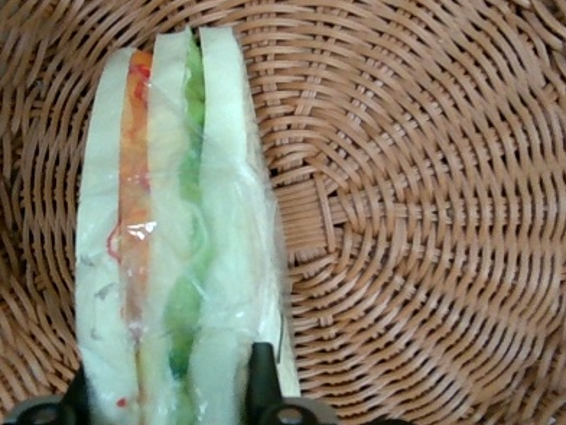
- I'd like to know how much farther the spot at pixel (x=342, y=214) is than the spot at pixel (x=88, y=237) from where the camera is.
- Around 79 mm
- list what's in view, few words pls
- wrapped sandwich, wicker basket, black gripper fingers
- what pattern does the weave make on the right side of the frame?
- It forms concentric rings around a center point.
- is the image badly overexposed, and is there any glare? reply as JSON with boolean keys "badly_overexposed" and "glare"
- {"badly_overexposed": false, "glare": true}
